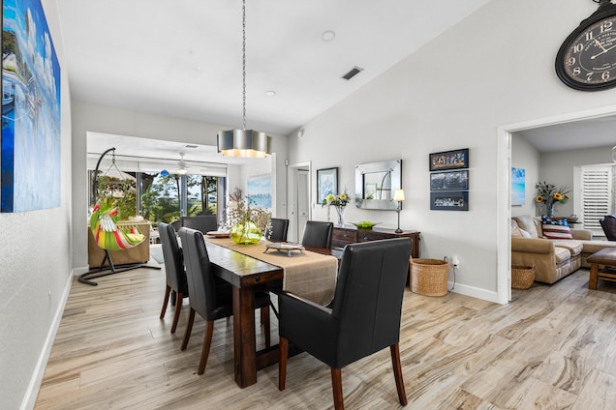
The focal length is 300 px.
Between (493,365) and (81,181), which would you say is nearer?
(493,365)

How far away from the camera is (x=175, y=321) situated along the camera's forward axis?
8.57 ft

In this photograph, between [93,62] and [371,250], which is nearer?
[371,250]

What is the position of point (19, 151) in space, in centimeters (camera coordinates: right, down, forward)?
(-122, -23, 129)

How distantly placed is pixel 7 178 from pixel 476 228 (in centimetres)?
407

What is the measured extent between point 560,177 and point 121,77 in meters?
8.18

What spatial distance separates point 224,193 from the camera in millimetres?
10072

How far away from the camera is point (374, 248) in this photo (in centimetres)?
152

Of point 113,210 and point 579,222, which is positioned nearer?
point 113,210

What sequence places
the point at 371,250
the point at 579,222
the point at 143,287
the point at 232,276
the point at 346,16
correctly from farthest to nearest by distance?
1. the point at 579,222
2. the point at 143,287
3. the point at 346,16
4. the point at 232,276
5. the point at 371,250

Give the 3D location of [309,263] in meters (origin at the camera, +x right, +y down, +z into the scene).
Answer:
(0.01, 0.42, 2.14)

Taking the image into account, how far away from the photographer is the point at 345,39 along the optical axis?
3.73 meters

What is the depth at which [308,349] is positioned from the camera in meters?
1.69

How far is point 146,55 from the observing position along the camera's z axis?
11.9ft

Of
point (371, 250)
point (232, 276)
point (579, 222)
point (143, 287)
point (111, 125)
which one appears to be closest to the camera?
point (371, 250)

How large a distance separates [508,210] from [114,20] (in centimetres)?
465

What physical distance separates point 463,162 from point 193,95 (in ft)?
13.0

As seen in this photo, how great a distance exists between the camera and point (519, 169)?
18.7 feet

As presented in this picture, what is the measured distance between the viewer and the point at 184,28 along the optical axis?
3.25m

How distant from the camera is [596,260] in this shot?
3.90 metres

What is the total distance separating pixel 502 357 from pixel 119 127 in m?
5.68

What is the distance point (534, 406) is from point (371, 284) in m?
1.27

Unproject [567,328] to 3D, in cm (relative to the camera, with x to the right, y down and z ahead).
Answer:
(240, 114, 280)
